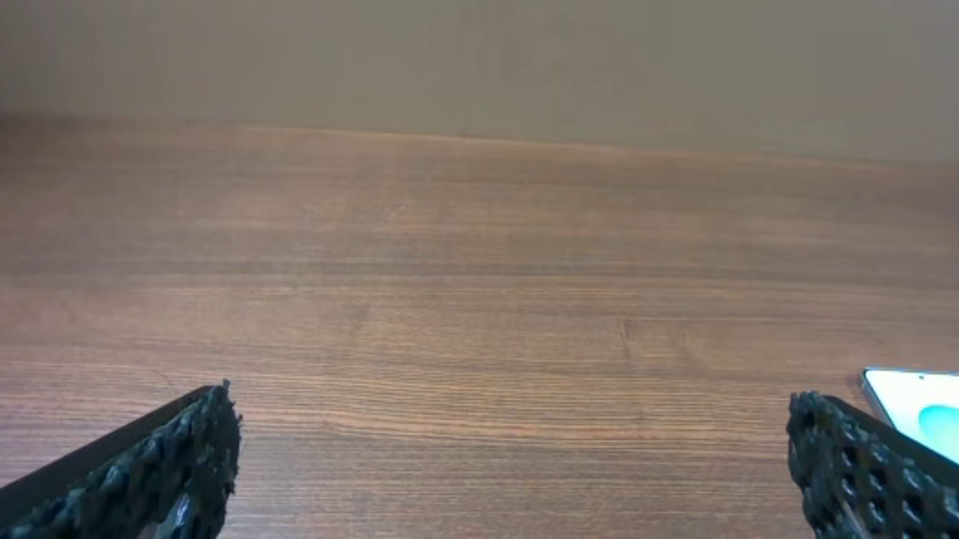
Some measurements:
[request] Which way to the small rectangular smartphone at (x=939, y=408) from the tool tip, left or right? Tell me briefly.
[reply] Confirmed: right.
[request] How far forward along the gripper's axis does the small rectangular smartphone at (x=939, y=408) sit relative to the gripper's fingertips? Tell me briefly.
[reply] Estimated 174 mm.
